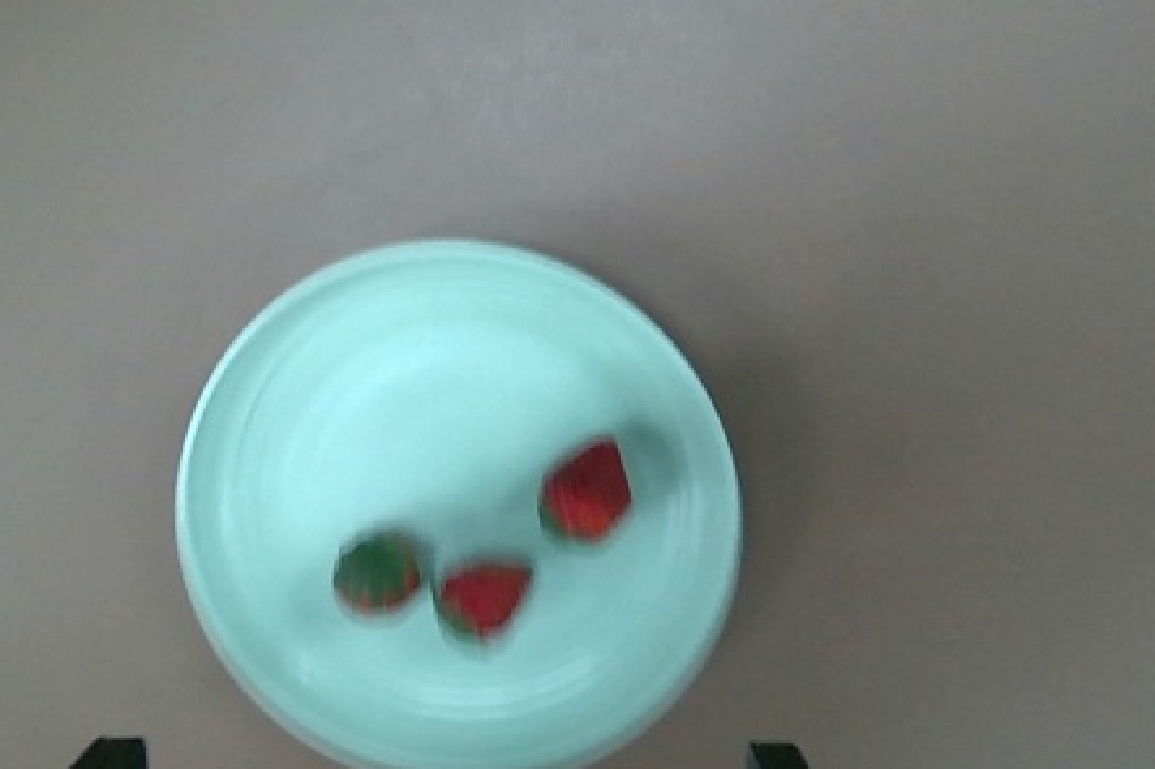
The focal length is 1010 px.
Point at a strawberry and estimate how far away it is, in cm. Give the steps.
Location: (585, 493)
Opposite edges: (541, 518), (627, 475)
Size in pixels = sqrt((627 - 541)^2 + (518 - 475)^2) = 96 px
Physical size ≈ 3.4 cm
Distance from the camera = focal length * physical size / size in pixels = 1010 * 3.4 / 96 = 35.8 cm
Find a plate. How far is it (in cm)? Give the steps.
Location: (410, 389)
Opposite edges: (178, 514), (739, 514)
Size in pixels = 739 - 178 = 561 px
Physical size ≈ 19.7 cm
Distance from the camera = focal length * physical size / size in pixels = 1010 * 19.7 / 561 = 35.5 cm
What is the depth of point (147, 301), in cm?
36.9
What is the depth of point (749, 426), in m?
0.365
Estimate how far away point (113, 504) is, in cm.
38.4
